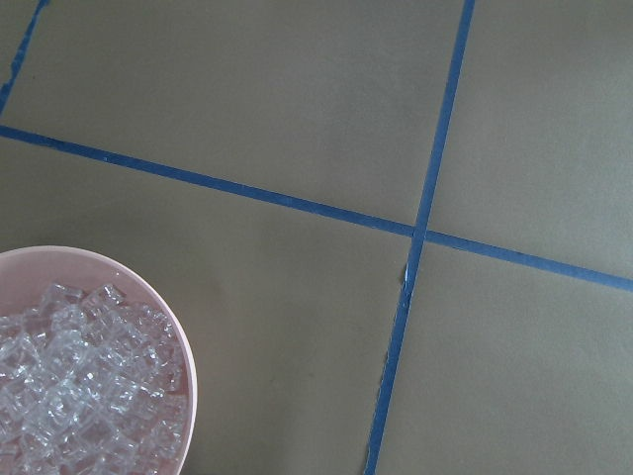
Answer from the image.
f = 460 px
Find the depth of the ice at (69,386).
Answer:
33.0 centimetres
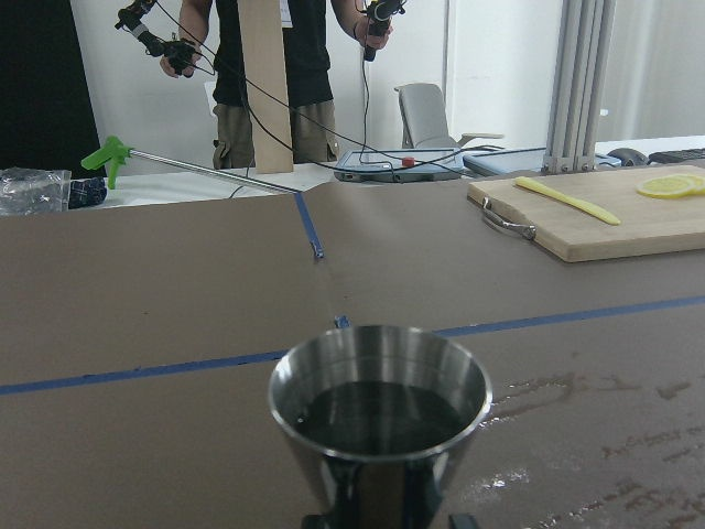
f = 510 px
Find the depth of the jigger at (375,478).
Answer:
14.4 centimetres
